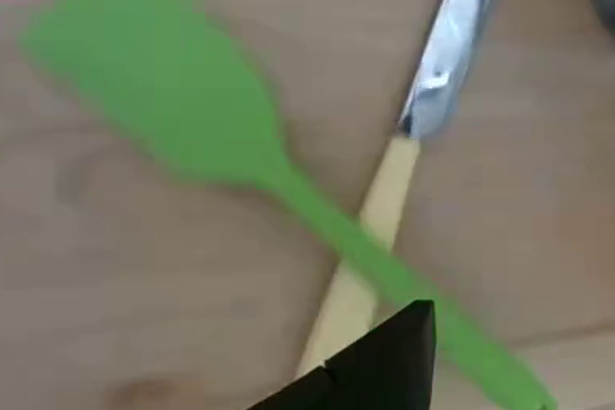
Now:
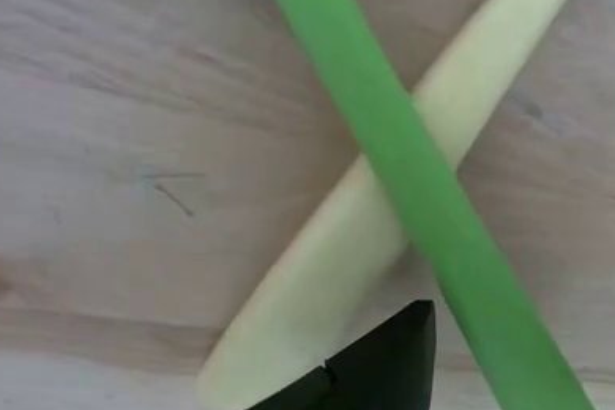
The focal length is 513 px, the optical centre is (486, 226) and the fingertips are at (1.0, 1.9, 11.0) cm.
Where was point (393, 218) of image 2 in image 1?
[370, 285]
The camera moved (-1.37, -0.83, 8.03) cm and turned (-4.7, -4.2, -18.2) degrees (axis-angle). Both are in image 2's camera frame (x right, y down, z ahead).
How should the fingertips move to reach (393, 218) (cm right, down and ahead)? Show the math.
In image 1: (370, 285)
Lens distortion: too large to triangulate
Depth ≈ 9.2 cm
Right of the camera = (x - centre x) · depth / focal length = (393 - 486) · 9.2 / 513 = -1.7 cm
Down from the camera = (y - centre y) · depth / focal length = (218 - 226) · 9.2 / 513 = -0.1 cm
Offset = (right, down, depth) - fingertips = (-1.7, -0.1, 9.2) - (1.0, 1.9, 11.0) = (-2.7, -2.0, -1.8) cm
If I closed now, would that point be between the fingertips? no
